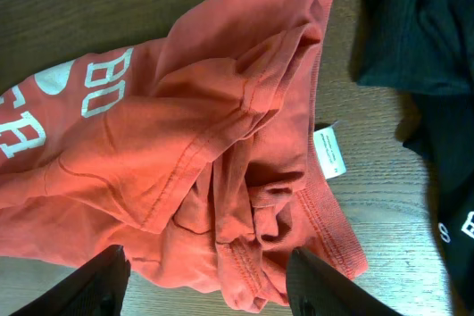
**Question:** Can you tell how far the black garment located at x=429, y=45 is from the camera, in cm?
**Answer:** 14.9 centimeters

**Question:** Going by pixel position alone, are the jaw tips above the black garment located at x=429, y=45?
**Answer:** No

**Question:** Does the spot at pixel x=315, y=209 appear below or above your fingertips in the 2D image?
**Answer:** Above

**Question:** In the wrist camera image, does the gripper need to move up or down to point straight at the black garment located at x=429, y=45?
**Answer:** Up

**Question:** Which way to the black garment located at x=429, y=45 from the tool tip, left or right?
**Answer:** Right

